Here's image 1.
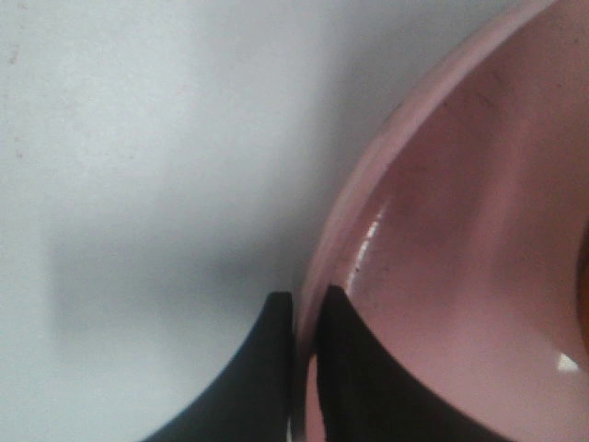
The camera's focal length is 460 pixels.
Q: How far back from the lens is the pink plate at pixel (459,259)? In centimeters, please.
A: 13.1 centimetres
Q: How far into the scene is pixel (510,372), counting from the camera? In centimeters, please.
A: 14.4 centimetres
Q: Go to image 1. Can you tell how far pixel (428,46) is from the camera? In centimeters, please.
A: 11.5 centimetres
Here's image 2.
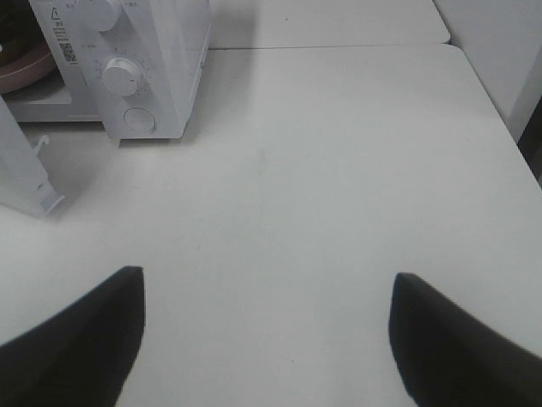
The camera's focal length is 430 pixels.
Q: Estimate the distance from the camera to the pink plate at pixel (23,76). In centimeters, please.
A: 50.6 centimetres
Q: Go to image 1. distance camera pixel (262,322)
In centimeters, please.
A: 9.7 centimetres
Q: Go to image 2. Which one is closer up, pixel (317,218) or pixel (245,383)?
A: pixel (245,383)
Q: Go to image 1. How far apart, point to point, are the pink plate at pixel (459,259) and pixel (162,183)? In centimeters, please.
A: 8.4 centimetres
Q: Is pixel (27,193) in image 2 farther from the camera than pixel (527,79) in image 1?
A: yes
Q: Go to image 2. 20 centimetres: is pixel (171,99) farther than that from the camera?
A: yes
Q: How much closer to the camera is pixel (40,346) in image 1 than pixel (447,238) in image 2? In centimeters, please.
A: 29.8 centimetres
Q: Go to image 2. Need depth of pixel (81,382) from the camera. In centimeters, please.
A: 8.1 centimetres
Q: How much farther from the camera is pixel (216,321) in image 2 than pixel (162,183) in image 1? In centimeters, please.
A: 25.7 centimetres
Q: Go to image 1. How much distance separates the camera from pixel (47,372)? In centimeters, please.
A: 13.0 centimetres
